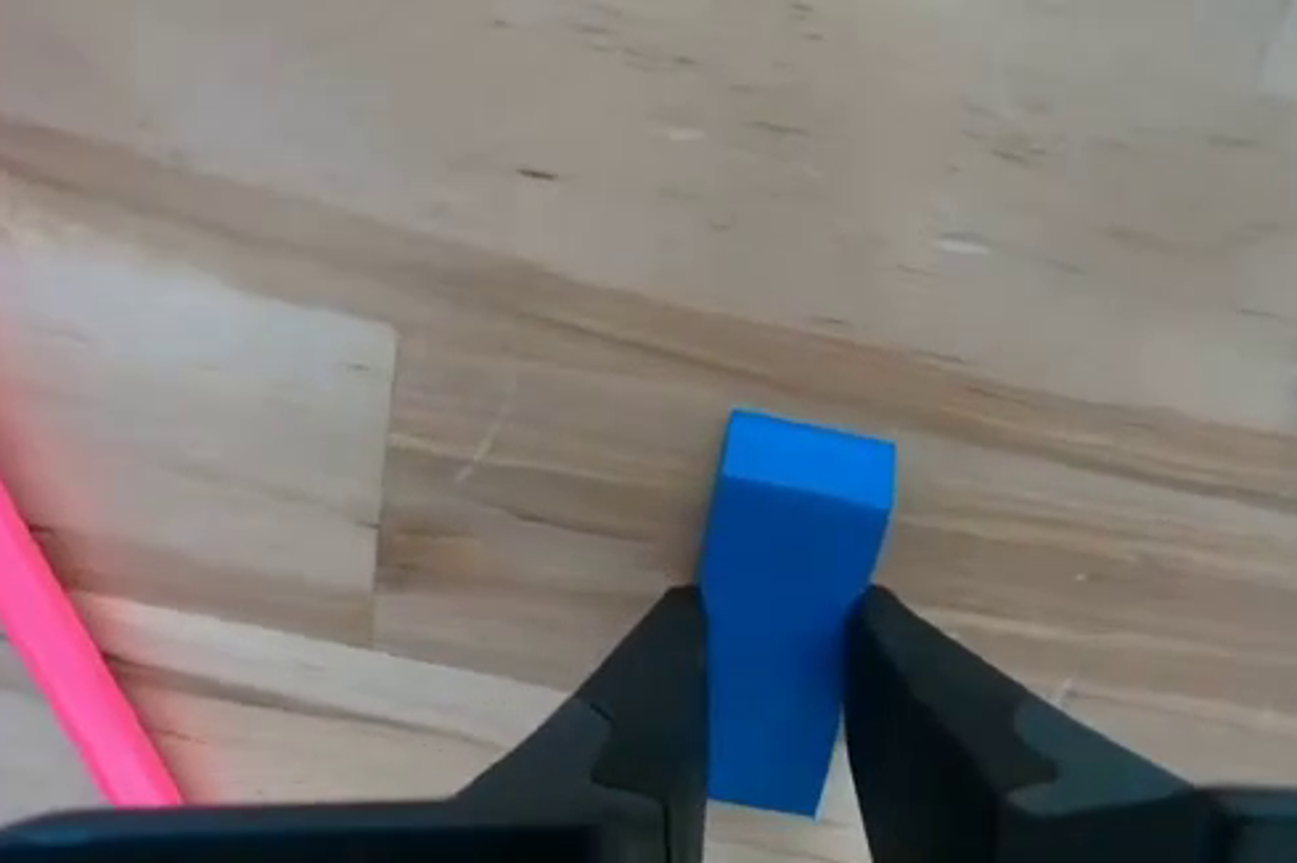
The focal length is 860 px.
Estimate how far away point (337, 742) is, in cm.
10.9
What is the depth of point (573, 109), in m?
0.085
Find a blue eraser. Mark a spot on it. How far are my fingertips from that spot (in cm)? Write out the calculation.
Where the fingertips would meet: pixel (785, 625), depth: about 10.9 cm
Blue eraser: pixel (795, 607), depth: about 9.7 cm
Forward = object depth - fingertip depth = 9.7 - 10.9 = -1.2 cm
Right of the fingertips: about 0.0 cm
Down from the fingertips: about -0.4 cm
Total distance = sqrt(forward^2 + right^2 + down^2) = sqrt((-1.2)^2 + 0.0^2 + (-0.4)^2) = 1.3 cm
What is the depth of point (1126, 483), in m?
0.097
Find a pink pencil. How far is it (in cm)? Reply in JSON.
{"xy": [1, 541], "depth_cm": 9.9}
